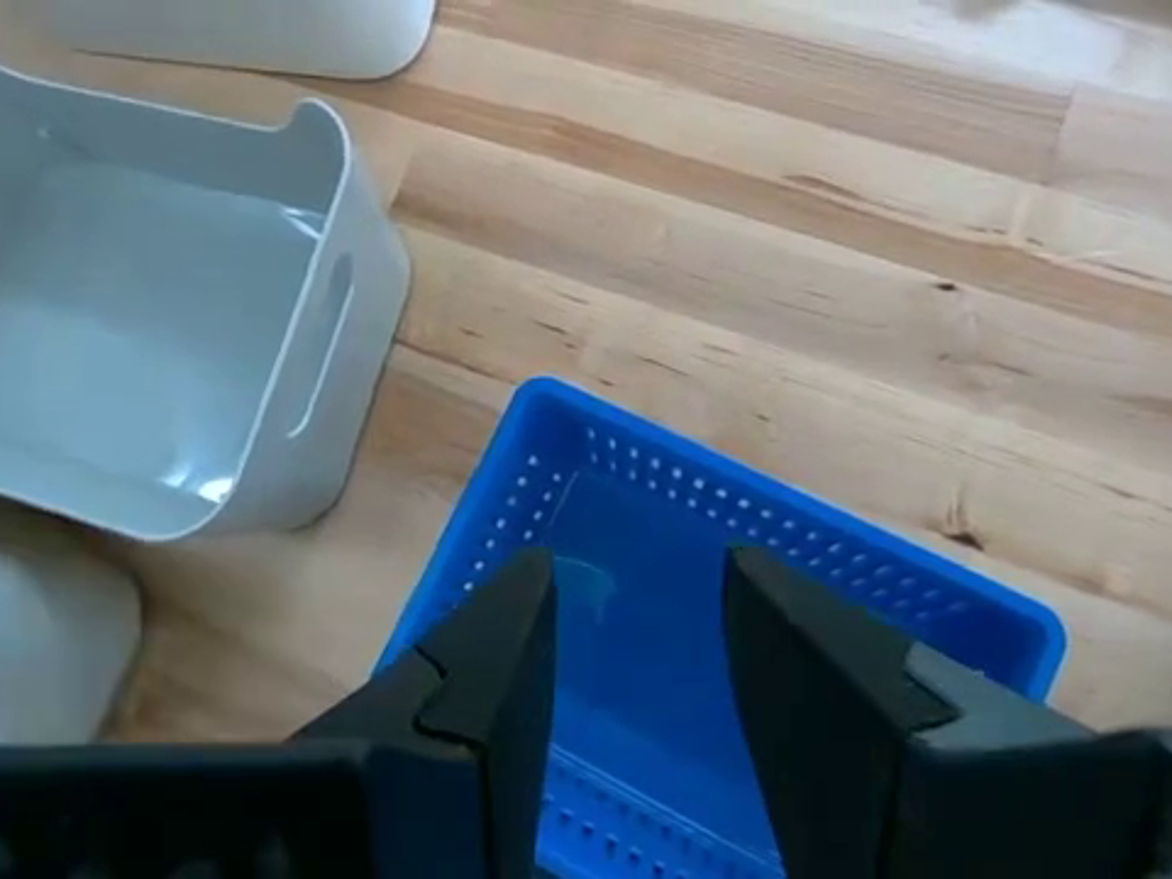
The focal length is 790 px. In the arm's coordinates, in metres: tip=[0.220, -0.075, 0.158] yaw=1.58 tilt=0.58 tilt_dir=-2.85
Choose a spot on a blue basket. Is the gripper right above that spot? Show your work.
Blue basket: pixel (658, 621)
Spot straight below the gripper: (679, 588)
Offset right in the picture ≈ -0.008 m
Offset up in the picture ≈ -0.011 m
Picture right, in the arm's axes = (cos(yaw), sin(yaw)) = (cos(1.58), sin(1.58)) = (-0.009, 1.000)
Picture up, in the arm's axes = (-sin(yaw), cos(yaw)) = (-1.000, -0.009)
Move = offset right × picture right + offset up × picture up = -0.008 × (-0.009, 1.000) + (-0.011) × (-1.000, -0.009) = (0.011, -0.008) m
New position = tip + move = (0.220, -0.075) + (0.011, -0.008) = (0.231, -0.083) m
Length of the move = √(0.011² + (-0.008)²) = 0.014 m
Lined up (within 0.02 m)? 0.014 < 0.02, so yes
